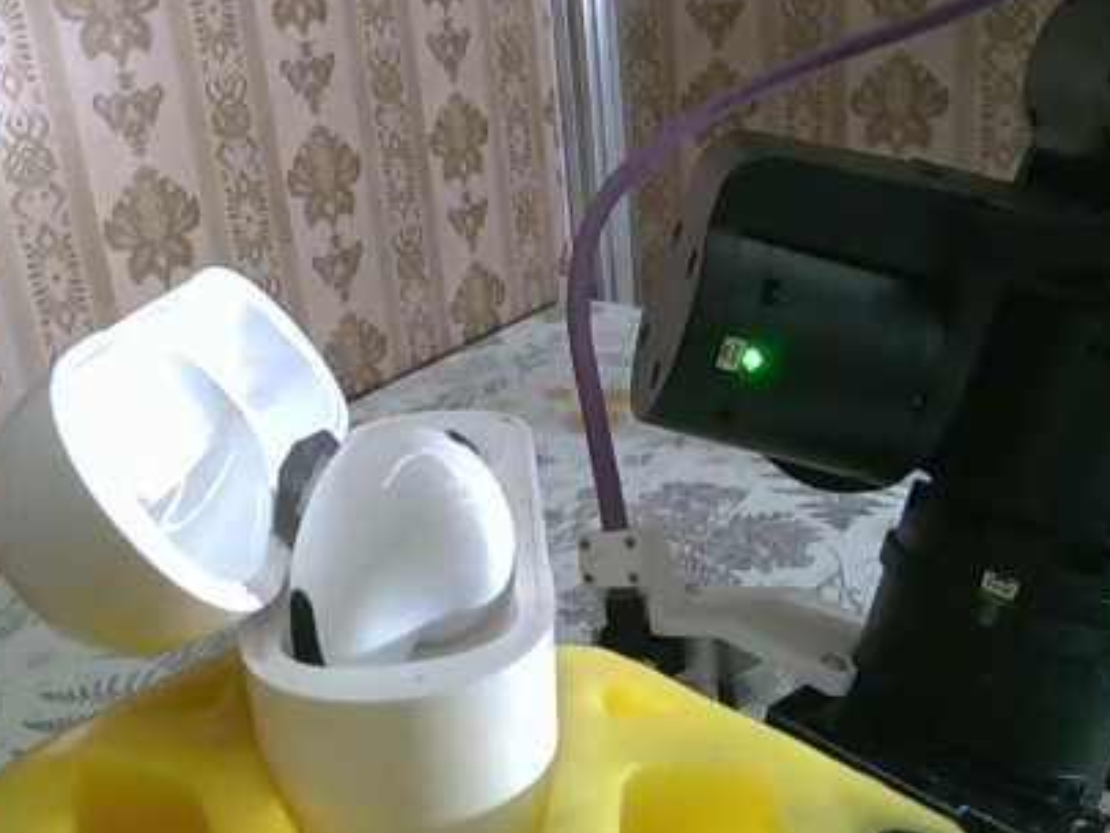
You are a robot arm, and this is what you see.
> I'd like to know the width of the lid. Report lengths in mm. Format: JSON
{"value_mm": 22}
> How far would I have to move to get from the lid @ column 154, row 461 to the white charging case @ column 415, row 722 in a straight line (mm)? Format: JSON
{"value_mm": 24}
